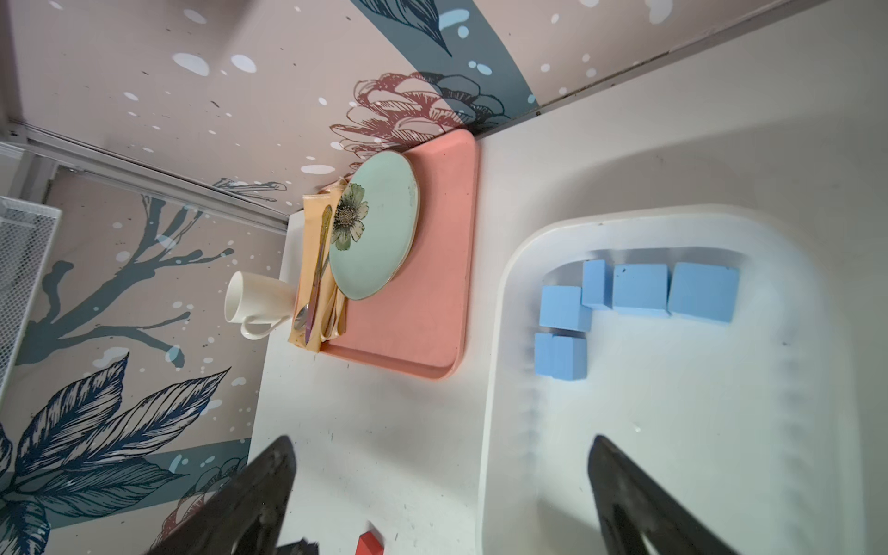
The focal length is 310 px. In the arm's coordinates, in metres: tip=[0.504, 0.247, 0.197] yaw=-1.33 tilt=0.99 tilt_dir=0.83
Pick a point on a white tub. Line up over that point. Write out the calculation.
White tub: at (501, 336)
Going straight down, the gripper lands at: (605, 411)
Error right in the picture ~ -0.047 m
Error up in the picture ~ 0.049 m
Picture right, in the arm's axes = (cos(yaw), sin(yaw)) = (cos(-1.33), sin(-1.33)) = (0.238, -0.971)
Picture up, in the arm's axes = (-sin(yaw), cos(yaw)) = (0.971, 0.238)
Move = error right * picture right + error up * picture up = -0.047 * (0.238, -0.971) + 0.049 * (0.971, 0.238) = (0.036, 0.057) m
Goal = tip + move = (0.504, 0.247) + (0.036, 0.057) = (0.540, 0.304) m
Distance to move = sqrt(0.036**2 + 0.057**2) = 0.067 m
Lined up before the move (within 0.02 m)? 0.067 >= 0.02, so no
